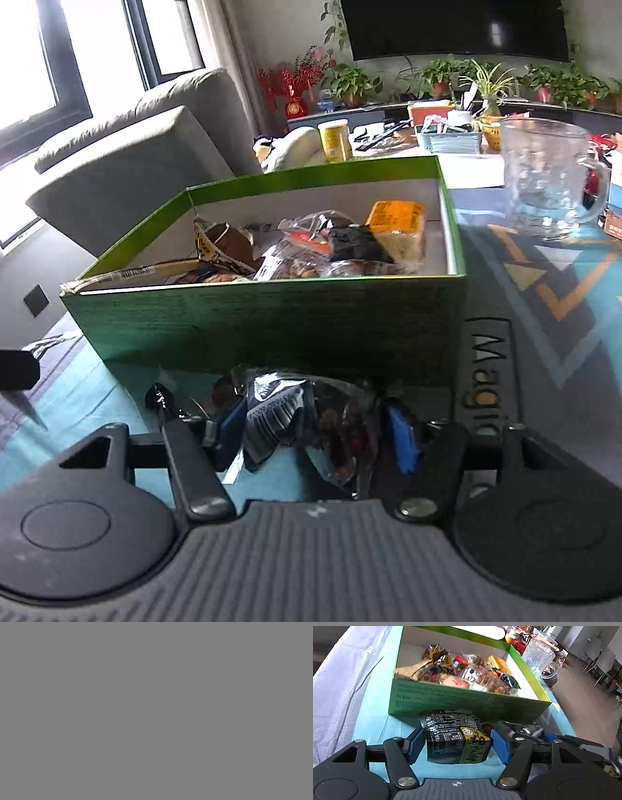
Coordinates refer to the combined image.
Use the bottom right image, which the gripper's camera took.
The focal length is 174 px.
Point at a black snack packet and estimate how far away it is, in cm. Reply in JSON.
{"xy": [454, 739], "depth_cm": 13.2}
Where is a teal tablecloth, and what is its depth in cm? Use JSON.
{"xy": [381, 734], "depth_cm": 20.7}
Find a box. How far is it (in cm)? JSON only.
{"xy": [457, 697], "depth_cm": 23.7}
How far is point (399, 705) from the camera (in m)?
0.229
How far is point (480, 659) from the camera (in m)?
0.377
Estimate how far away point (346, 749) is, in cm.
7.7
